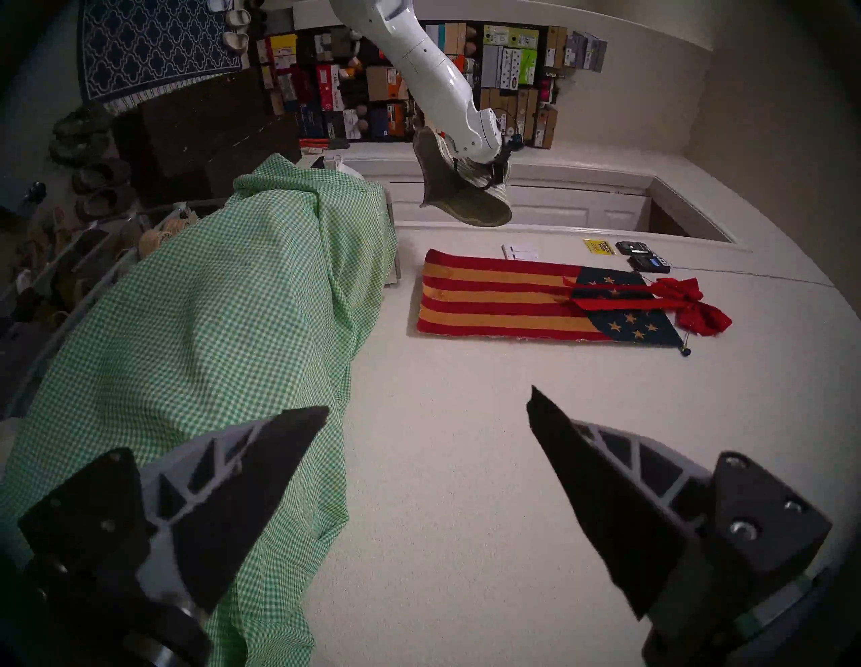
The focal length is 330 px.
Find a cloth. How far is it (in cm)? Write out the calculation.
Location: (471, 295)
Opposite edges: (423, 290), (667, 318)
Size in pixels = √((667 − 423)² + (318 − 290)²) = 246 px
Actual size ≈ 71.7 cm
Depth = focal length × actual size / size in pixels = 330 × 71.7 / 246 = 96.2 cm
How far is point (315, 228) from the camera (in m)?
0.477
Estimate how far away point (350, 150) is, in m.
1.964
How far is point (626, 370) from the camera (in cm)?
74.7
